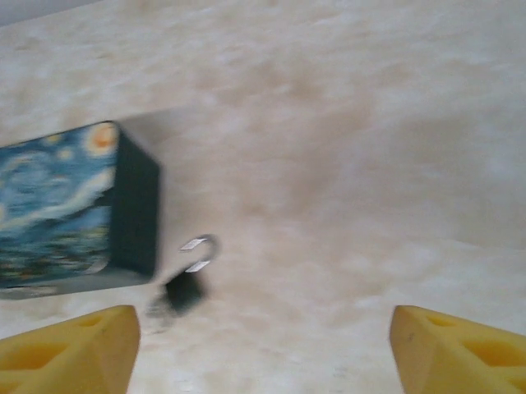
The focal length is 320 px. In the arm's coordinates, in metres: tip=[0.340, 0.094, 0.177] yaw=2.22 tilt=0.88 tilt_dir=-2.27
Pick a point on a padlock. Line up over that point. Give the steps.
Padlock: at (185, 291)
Spot straight below the gripper: (322, 331)
Offset right in the image ≈ -0.112 m
Offset up in the image ≈ 0.032 m
Image right, in the arm's axes = (cos(yaw), sin(yaw)) = (cos(2.22), sin(2.22)) = (-0.605, 0.797)
Image up, in the arm's axes = (-sin(yaw), cos(yaw)) = (-0.797, -0.605)
Move = offset right × image right + offset up × image up = -0.112 × (-0.605, 0.797) + 0.032 × (-0.797, -0.605) = (0.042, -0.109) m
Goal = tip + move = (0.340, 0.094) + (0.042, -0.109) = (0.382, -0.015) m
Length of the move = √(0.042² + (-0.109)²) = 0.117 m
Lined up before the move (within 0.02 m)? 0.117 ≥ 0.02, so no
